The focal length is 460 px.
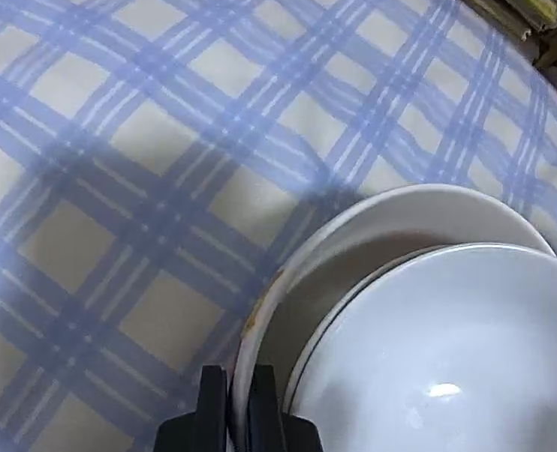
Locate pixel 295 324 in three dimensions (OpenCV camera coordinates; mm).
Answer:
(5, 27, 127)

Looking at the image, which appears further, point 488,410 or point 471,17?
point 471,17

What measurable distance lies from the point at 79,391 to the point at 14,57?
0.525 ft

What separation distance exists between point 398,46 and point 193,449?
26.6 centimetres

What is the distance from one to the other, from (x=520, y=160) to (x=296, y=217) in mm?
173

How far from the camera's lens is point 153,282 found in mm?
171

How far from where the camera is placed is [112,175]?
0.181 m

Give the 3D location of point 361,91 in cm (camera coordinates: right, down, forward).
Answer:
(4.6, -7.4, 24.5)

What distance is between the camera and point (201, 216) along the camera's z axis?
0.609ft

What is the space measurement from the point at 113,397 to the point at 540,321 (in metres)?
0.148

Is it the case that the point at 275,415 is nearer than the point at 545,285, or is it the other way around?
the point at 275,415

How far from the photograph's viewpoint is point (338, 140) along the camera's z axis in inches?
8.84

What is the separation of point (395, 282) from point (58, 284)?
121 mm

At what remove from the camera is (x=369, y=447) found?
0.125 metres

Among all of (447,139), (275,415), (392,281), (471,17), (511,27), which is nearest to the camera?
(275,415)

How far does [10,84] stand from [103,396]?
14.7 centimetres

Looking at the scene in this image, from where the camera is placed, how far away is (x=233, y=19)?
23.3cm

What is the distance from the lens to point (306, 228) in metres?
0.199

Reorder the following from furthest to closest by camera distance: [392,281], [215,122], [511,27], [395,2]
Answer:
[511,27] > [395,2] > [215,122] > [392,281]

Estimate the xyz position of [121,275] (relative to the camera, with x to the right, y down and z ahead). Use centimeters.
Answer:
(-5.9, 1.8, 16.8)

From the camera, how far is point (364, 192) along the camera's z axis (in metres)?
0.220

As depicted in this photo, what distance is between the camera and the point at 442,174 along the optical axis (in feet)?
0.801
